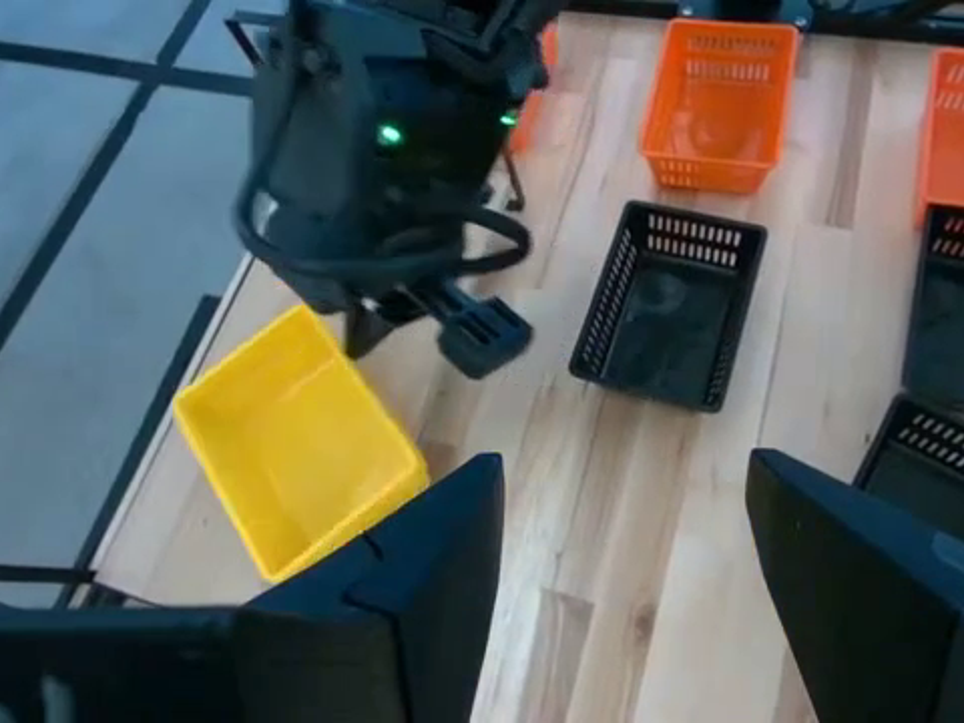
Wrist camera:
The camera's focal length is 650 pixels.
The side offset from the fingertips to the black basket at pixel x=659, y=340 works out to 6.6 centimetres to the right.
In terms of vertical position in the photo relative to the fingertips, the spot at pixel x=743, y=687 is further down.
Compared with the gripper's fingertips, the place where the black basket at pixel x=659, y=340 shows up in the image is higher.
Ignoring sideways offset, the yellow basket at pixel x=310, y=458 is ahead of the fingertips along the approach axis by 34.0 centimetres.
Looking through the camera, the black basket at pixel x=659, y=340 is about 53.0 centimetres away.
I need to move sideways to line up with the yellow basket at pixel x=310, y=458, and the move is 20.3 centimetres to the left.
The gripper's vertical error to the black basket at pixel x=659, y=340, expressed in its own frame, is 10.4 centimetres down.
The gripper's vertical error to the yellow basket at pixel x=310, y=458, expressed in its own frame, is 17.6 centimetres down.
